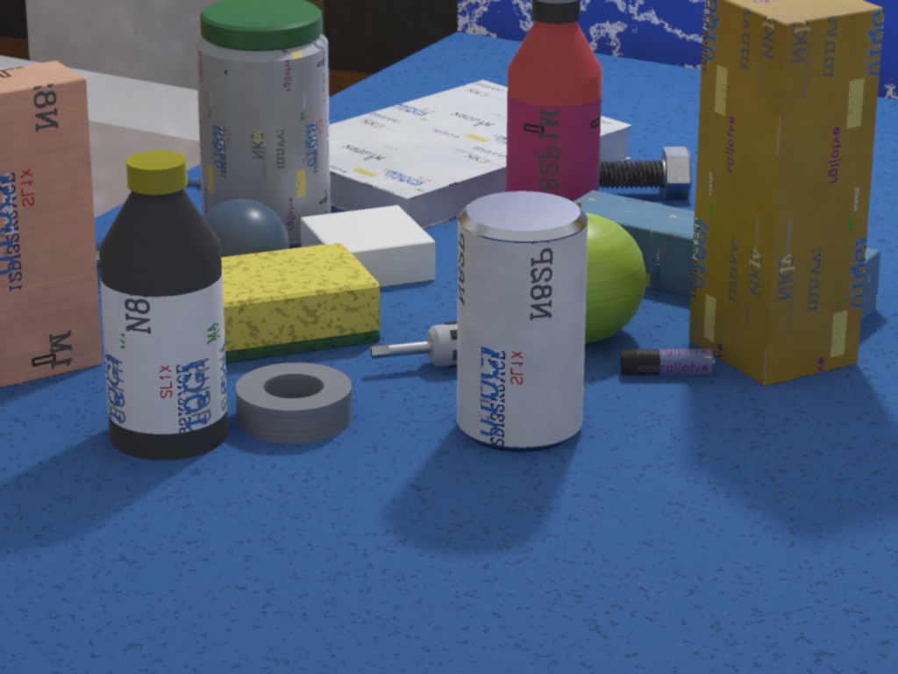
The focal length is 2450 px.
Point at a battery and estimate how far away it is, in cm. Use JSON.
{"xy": [666, 362], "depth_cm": 134.7}
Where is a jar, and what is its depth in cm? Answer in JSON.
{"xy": [265, 108], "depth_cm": 148.3}
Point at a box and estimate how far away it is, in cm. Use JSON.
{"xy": [784, 182], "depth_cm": 129.7}
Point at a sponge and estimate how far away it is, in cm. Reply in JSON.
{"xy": [297, 302], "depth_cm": 136.8}
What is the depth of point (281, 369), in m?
1.315
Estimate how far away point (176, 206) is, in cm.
122.1
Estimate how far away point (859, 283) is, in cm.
135.0
